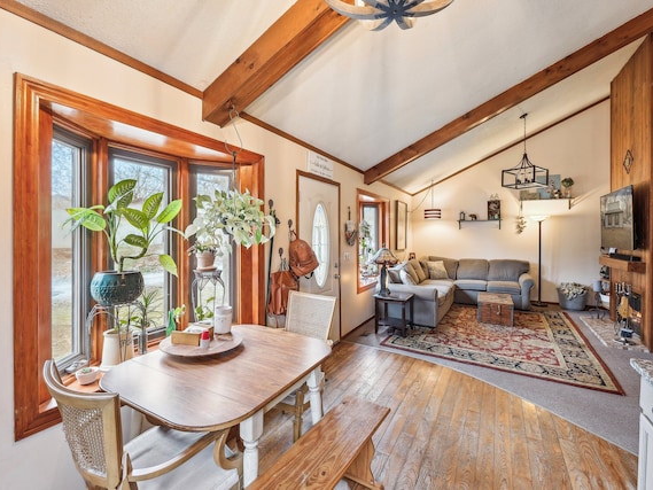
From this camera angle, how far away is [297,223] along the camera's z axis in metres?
3.00

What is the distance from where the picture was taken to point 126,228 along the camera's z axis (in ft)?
6.28

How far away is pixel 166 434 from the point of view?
4.51 feet

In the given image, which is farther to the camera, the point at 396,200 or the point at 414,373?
the point at 396,200

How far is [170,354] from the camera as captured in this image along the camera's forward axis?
1534 millimetres

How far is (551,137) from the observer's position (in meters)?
5.71

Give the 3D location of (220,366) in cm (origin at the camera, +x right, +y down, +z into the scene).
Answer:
(-52, 60, 146)

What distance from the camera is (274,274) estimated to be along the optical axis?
2.61 m

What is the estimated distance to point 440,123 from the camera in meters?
3.65

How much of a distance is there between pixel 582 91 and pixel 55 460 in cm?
696

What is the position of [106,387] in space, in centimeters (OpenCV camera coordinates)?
(-94, 61, 128)

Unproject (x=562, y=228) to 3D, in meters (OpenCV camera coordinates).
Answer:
(4.66, -0.32, 5.69)

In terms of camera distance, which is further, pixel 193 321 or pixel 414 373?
pixel 414 373

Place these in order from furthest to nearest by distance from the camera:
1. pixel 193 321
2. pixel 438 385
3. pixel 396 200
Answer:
pixel 396 200
pixel 438 385
pixel 193 321

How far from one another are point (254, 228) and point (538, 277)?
6.33 meters

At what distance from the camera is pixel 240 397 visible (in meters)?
1.19

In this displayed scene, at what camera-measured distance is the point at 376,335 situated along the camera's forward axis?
13.4ft

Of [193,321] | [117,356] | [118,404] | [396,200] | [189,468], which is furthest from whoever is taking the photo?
[396,200]

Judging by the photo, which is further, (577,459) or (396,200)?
(396,200)

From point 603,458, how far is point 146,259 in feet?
10.5

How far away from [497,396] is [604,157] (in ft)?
17.8

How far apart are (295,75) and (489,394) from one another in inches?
121

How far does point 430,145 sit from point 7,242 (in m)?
4.04
